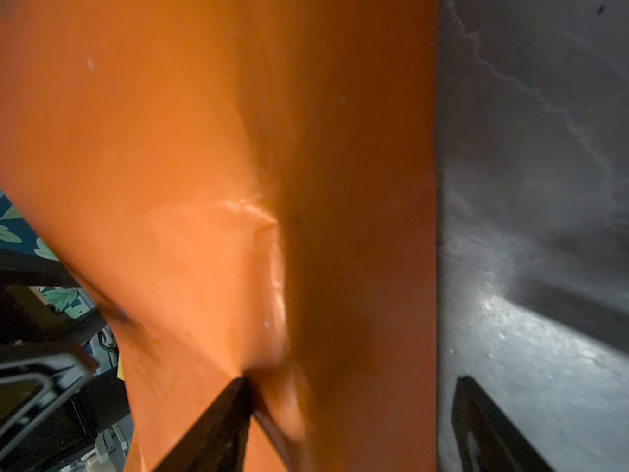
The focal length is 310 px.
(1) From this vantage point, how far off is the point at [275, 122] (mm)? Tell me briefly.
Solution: The distance between the lens and the point at [275, 122] is 61 mm.
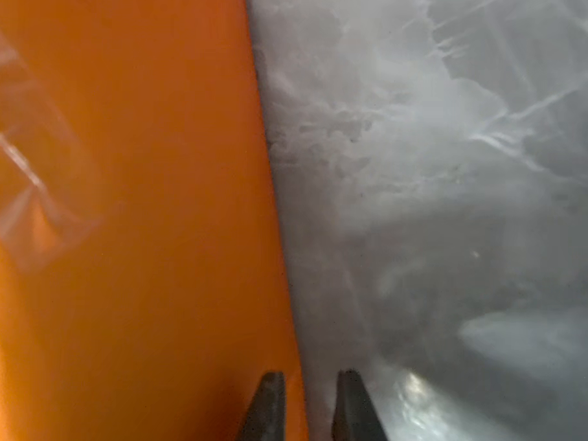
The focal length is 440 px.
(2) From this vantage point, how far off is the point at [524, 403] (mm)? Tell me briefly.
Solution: The distance between the lens and the point at [524, 403] is 100 mm.
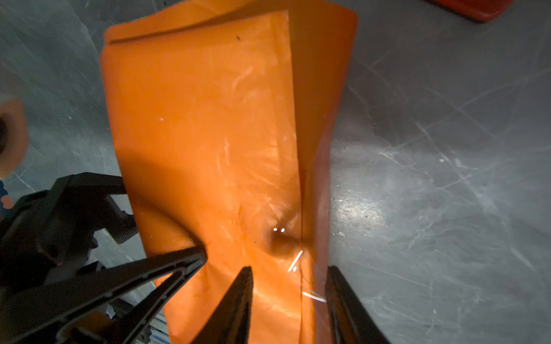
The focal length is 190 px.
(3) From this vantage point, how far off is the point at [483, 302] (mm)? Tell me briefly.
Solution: The distance between the lens and the point at [483, 302] is 153 mm.
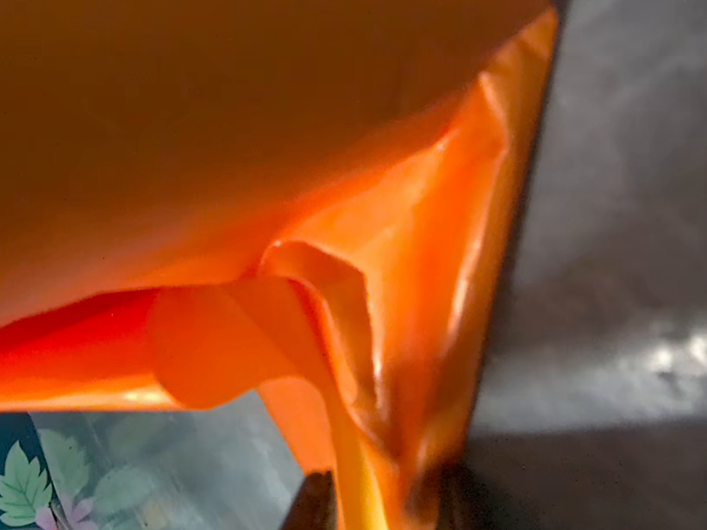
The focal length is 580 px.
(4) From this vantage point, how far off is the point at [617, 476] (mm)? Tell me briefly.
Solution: The distance between the lens and the point at [617, 476] is 76 mm.
